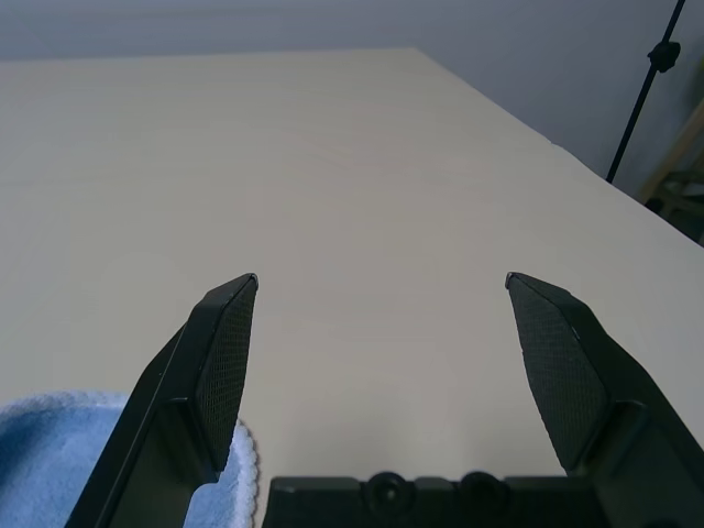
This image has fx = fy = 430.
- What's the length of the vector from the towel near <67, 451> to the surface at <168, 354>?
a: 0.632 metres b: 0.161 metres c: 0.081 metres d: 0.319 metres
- b
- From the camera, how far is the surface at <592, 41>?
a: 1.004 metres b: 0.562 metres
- a
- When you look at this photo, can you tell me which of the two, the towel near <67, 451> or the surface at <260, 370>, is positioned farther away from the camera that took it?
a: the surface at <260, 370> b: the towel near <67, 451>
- a
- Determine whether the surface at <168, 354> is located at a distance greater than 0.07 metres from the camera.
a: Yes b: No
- a
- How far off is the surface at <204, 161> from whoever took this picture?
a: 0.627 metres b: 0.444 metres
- b
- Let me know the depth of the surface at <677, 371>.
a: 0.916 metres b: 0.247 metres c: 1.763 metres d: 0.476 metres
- b
